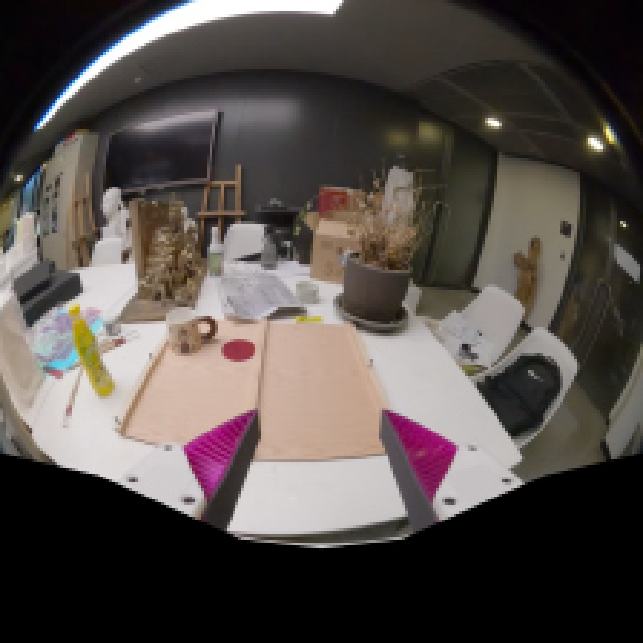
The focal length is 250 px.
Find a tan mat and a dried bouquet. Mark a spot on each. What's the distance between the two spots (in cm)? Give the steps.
Tan mat: at (320, 388), depth ≈ 55.4 cm
Dried bouquet: at (386, 228), depth ≈ 81.0 cm
Offset across the image ≈ 52.5 cm
Depth offset = 81.0 - 55.4 = 25.6 cm
Straight-line distance = √(offset across the image² + depth offset²) = √(52.5² + 25.6²) = 58.4 cm
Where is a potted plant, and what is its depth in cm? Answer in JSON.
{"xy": [377, 274], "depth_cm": 73.2}
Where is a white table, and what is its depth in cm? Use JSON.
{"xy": [317, 495], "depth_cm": 33.3}
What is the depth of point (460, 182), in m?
2.828
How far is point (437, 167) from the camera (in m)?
2.639
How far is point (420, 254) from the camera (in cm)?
329.1
